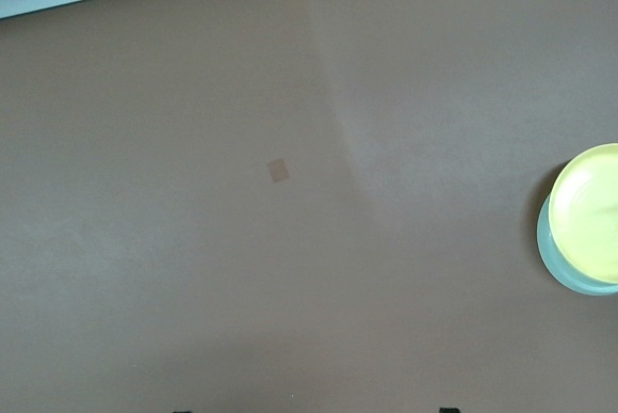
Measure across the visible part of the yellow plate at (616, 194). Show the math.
True span ≈ 18.1 cm
Edge pixels: (615, 143), (615, 282)
Span in pixels = 282 − 143 = 139 px
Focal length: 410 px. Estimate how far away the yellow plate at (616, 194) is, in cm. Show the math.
Depth = focal length × true span / span in pixels = 410 × 18.1 / 139 = 53.4 cm
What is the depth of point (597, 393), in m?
0.590
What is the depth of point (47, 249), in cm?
57.6
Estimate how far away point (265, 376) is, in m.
0.587
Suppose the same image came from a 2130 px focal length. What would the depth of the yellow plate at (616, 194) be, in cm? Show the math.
Depth = focal length × true span / span in pixels = 2130 × 18.1 / 139 = 277.4 cm
